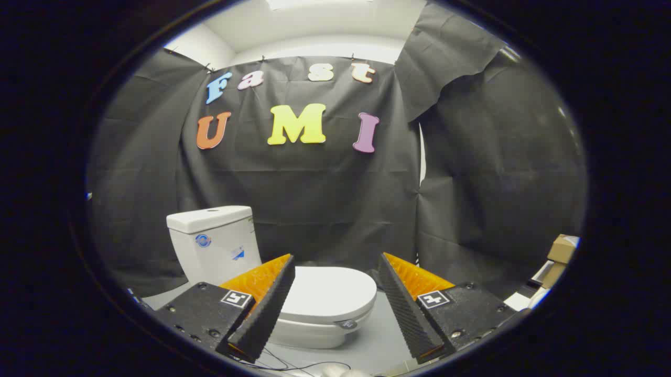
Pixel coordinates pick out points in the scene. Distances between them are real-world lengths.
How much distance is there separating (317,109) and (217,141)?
82.3cm

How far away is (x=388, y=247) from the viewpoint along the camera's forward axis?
45.67 inches

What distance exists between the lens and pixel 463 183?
606mm

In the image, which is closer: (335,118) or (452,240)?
(452,240)

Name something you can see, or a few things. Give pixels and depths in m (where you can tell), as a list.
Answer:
- black cloth wall [335,199]: 1.153 m
- cardboard box [560,248]
- toilet lid [327,293]

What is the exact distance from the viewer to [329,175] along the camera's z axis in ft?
3.693

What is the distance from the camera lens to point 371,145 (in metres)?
1.097

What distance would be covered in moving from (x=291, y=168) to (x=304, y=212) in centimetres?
35.3

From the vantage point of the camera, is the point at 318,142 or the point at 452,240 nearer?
the point at 452,240

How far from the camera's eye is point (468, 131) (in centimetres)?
50.9

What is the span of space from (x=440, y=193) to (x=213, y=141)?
63.14 inches

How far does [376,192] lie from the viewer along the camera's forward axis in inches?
45.66

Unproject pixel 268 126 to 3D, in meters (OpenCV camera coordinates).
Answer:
(-0.509, -0.519, 1.033)

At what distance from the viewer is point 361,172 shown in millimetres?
1144

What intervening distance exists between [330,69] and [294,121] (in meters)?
0.627

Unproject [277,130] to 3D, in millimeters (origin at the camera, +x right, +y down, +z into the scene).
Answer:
(-433, -478, 1040)

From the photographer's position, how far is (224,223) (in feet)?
1.481
